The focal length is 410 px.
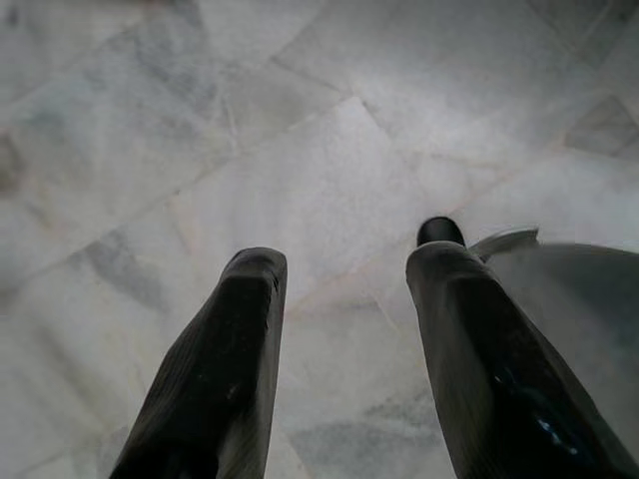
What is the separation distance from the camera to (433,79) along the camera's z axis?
62.1 centimetres

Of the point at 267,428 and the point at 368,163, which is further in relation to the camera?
the point at 368,163

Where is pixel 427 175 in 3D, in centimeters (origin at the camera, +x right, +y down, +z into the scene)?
(16.0, -9.3, 62.4)

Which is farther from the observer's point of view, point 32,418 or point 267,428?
point 32,418

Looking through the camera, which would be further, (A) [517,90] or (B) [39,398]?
(B) [39,398]

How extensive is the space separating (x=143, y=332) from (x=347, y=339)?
36.6cm

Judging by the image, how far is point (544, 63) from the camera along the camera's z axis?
23.33 inches

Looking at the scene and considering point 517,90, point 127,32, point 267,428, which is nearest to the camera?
point 267,428

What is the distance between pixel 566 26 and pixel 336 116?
352 millimetres

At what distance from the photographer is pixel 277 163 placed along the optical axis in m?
0.669

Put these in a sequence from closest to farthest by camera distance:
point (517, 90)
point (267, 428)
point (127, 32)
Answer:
point (267, 428) → point (517, 90) → point (127, 32)

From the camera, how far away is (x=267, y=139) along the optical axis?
67.2 cm

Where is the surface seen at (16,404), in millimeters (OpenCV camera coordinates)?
(-611, 338, 808)

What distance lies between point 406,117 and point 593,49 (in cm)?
27.4

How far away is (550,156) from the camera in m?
0.594

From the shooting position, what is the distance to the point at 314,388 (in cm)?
65.7

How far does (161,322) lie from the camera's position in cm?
71.1

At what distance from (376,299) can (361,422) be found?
0.647ft

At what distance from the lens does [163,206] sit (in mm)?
711

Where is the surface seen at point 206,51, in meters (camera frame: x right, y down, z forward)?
(-0.200, -0.314, 0.693)

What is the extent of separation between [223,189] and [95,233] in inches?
10.42

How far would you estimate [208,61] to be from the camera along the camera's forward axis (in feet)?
2.272

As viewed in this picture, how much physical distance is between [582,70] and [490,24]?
147 millimetres
